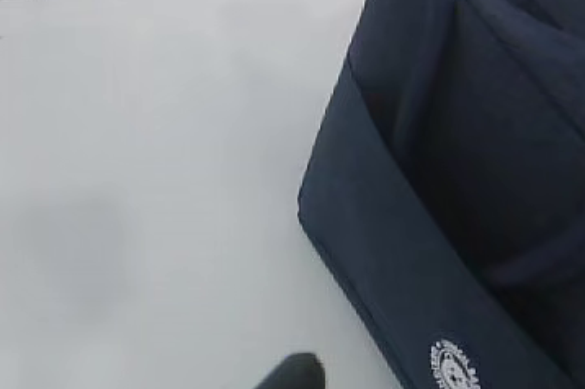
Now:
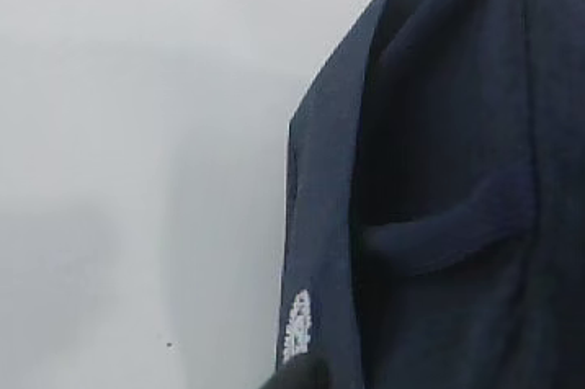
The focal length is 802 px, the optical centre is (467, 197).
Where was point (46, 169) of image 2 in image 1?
[150, 215]
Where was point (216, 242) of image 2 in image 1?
[289, 305]
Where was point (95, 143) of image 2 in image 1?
[196, 198]
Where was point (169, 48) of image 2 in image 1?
[274, 123]
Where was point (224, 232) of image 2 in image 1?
[297, 298]
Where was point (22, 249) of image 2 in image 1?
[117, 284]
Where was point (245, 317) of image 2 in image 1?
hidden
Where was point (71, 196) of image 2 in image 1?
[167, 244]
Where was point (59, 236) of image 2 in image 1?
[152, 278]
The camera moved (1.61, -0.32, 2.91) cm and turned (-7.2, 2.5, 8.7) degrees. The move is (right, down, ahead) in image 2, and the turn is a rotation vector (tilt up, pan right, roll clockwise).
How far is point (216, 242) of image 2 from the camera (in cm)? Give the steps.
In image 1: (289, 305)
Lens distortion: small
With the camera's turn undone = (289, 305) rotated by (7.2, -2.5, -8.7) degrees = (265, 233)
Parallax in x = 265 - 216 = 49 px
Pixels from centre = 265 - 467 = -202 px
Depth = (focal length · move right - pixels from centre · move ahead) / parallax = (802 · 1.61 - (-202) · 2.91) / 49 = (1291.22 - (-587.82)) / 49 = 1879.04 / 49 = 38.3 cm
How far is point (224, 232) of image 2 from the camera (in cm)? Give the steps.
In image 1: (297, 298)
Lens distortion: small
With the camera's turn undone = (297, 298) rotated by (7.2, -2.5, -8.7) degrees = (272, 225)
Parallax in x = 272 - 224 = 48 px
Pixels from centre = 272 - 467 = -195 px
Depth = (focal length · move right - pixels from centre · move ahead) / parallax = (802 · 1.61 - (-195) · 2.91) / 48 = (1291.22 - (-567.45)) / 48 = 1858.67 / 48 = 38.7 cm
